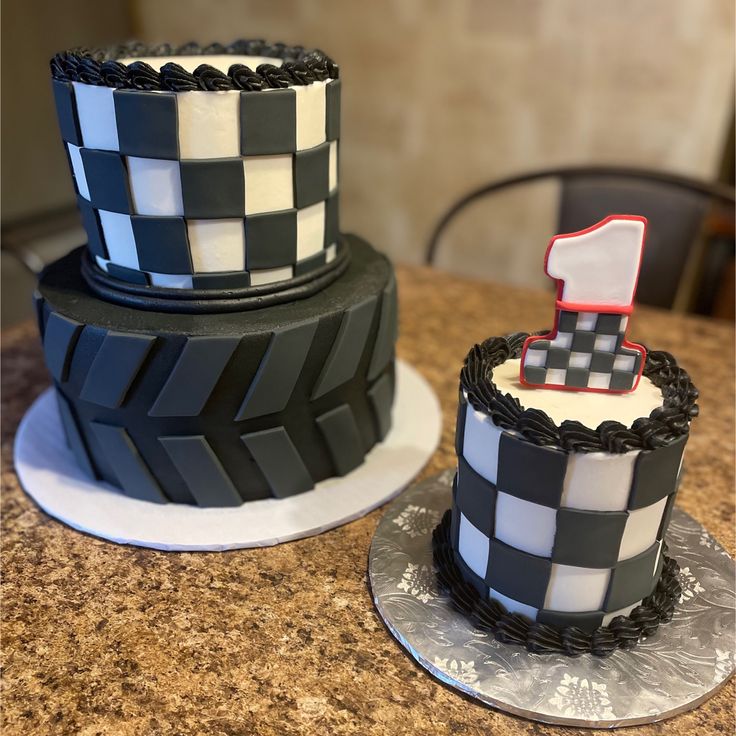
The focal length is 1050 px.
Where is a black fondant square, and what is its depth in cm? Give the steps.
Position in the image: (476, 498)
Opposite edges: (460, 456), (490, 536)
Apparent size = sqrt((490 - 460)^2 + (536 - 456)^2) = 85 px
Actual size ≈ 4.4 cm
Distance from the camera = focal length * actual size / apparent size = 1050 * 4.4 / 85 = 54.4 cm
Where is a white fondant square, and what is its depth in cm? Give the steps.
Position in the image: (481, 444)
Opposite edges: (471, 406), (491, 482)
Apparent size = sqrt((491 - 471)^2 + (482 - 406)^2) = 79 px
Actual size ≈ 3.9 cm
Distance from the camera = focal length * actual size / apparent size = 1050 * 3.9 / 79 = 51.8 cm
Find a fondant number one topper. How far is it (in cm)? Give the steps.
Position in the image: (591, 311)
Opposite edges: (573, 389), (613, 215)
Apparent size = sqrt((613 - 573)^2 + (389 - 215)^2) = 179 px
Actual size ≈ 9.0 cm
Distance from the camera = focal length * actual size / apparent size = 1050 * 9.0 / 179 = 52.8 cm
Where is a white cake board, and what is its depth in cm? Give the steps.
Position in the image: (225, 523)
Opposite edges: (33, 499), (423, 466)
Apparent size = sqrt((423 - 33)^2 + (499 - 466)^2) = 391 px
Actual size ≈ 23.8 cm
Distance from the camera = focal length * actual size / apparent size = 1050 * 23.8 / 391 = 63.9 cm
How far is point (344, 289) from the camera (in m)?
0.641
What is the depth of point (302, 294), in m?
0.623
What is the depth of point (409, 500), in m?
0.635
